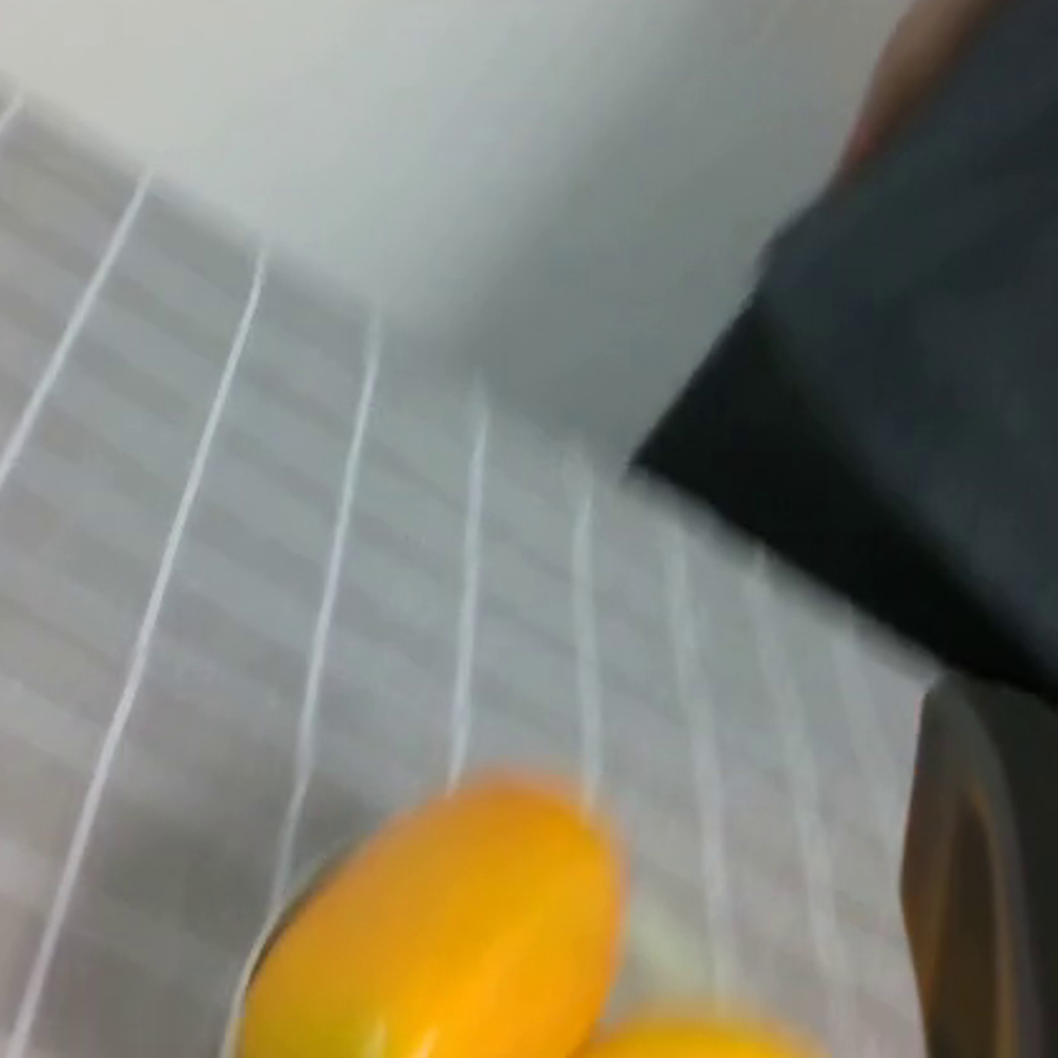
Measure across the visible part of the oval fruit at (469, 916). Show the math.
Physical size ≈ 7.3 cm
Edges: (282, 916), (623, 916)
Size in the image = 623 − 282 = 341 px
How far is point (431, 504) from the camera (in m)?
0.54
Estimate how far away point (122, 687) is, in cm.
38.2
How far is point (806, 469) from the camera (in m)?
0.70
